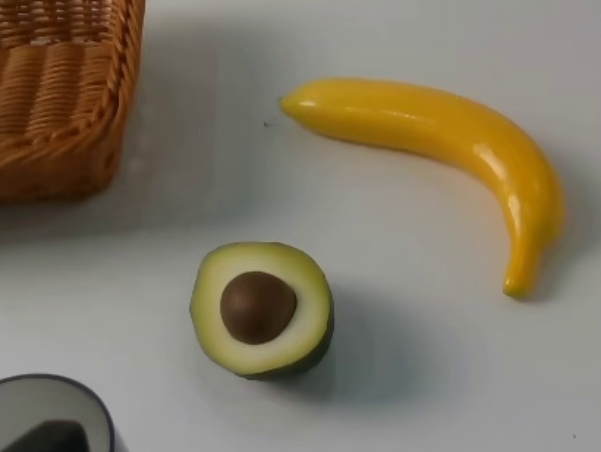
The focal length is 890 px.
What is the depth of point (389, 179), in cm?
51.0
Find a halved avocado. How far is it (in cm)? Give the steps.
Location: (261, 307)
Endpoints: (191, 310), (333, 310)
Apparent size = 333 - 191 = 142 px
True size ≈ 6.5 cm
Depth = focal length · true size / apparent size = 890 · 6.5 / 142 = 40.7 cm
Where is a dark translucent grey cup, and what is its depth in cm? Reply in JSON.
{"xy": [28, 401], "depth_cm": 31.5}
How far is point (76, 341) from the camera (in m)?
0.441
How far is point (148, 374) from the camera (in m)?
0.428
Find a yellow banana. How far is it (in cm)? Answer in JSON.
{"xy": [446, 147], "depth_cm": 50.3}
